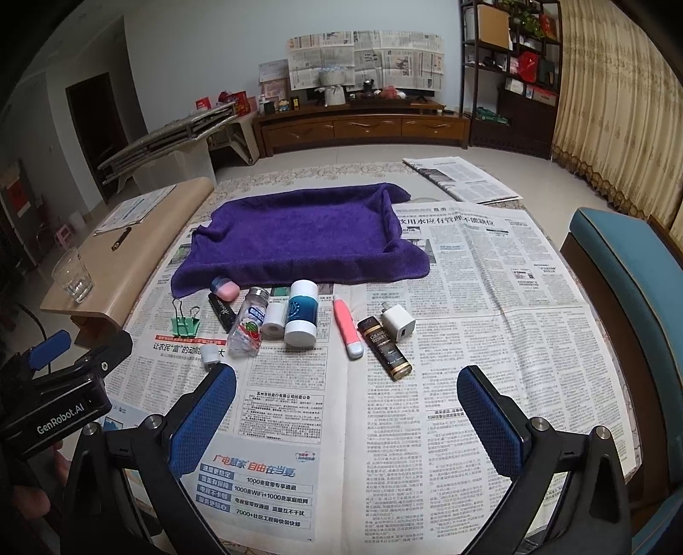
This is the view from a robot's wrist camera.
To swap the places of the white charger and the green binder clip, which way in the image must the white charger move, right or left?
left
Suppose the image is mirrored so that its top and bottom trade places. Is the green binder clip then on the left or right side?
left
